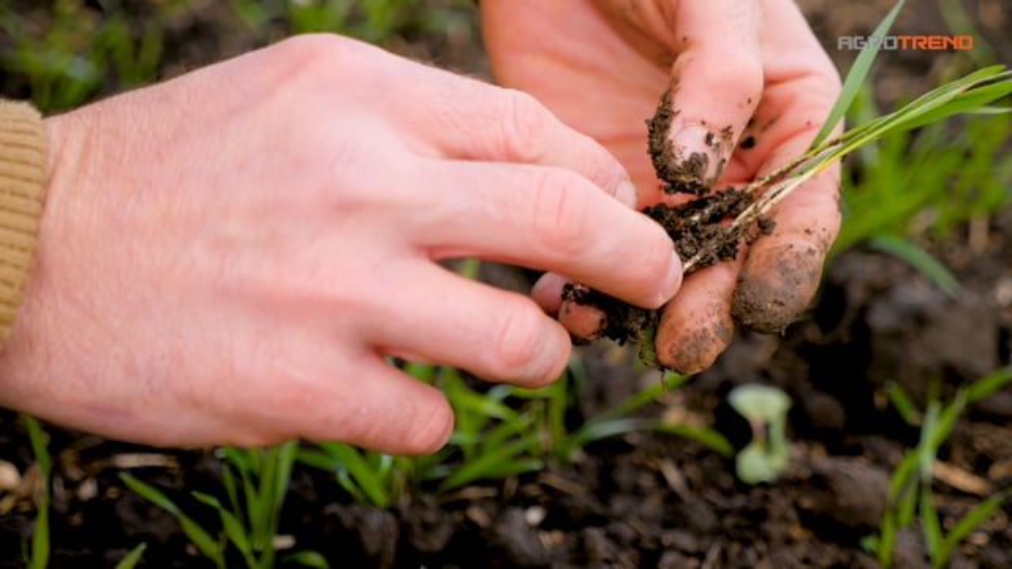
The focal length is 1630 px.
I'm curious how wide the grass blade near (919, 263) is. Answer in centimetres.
Approximately 0.7cm
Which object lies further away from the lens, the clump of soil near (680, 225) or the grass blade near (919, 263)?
The grass blade
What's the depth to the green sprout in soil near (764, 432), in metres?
Approximately 0.555m
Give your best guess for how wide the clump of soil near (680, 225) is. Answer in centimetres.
Approximately 2.9cm
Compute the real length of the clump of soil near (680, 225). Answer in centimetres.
Approximately 6.5cm
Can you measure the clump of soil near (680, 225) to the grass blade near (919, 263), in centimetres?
Approximately 16.7cm
